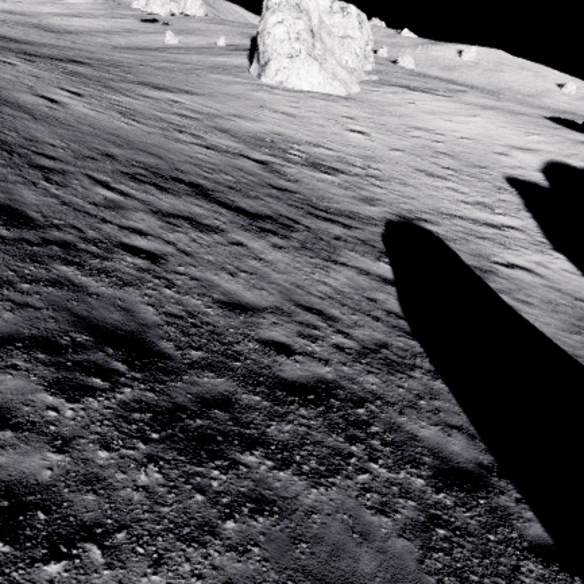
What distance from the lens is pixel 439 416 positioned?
21.1 feet

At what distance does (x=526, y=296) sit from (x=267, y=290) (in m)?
10.0

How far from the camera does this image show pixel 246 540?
3.19 metres

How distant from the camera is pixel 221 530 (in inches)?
125

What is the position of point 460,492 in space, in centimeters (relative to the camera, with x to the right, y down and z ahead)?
(191, 231, 494)

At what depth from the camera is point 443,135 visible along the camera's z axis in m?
32.2

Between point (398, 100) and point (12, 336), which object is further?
point (398, 100)

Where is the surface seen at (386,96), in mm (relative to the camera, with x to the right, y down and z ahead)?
(7273, -15405, 38277)

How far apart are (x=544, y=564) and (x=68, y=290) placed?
637cm

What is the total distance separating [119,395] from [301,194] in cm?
1333

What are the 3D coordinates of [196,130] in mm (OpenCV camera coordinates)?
(-4373, -7091, 19917)

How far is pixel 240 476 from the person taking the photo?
12.5 feet

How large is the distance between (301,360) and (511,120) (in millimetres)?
37317

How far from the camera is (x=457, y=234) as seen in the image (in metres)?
18.6

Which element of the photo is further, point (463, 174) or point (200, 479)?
point (463, 174)

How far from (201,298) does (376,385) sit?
3.10 m

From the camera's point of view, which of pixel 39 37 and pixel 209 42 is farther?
pixel 209 42

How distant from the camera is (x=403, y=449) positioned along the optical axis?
532 centimetres

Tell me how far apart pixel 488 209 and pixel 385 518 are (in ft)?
71.0

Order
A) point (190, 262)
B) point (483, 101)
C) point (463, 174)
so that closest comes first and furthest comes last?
point (190, 262) < point (463, 174) < point (483, 101)

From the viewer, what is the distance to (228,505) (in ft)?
11.3

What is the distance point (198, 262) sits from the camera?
329 inches

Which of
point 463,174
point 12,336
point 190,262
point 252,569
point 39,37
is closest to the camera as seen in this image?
point 252,569
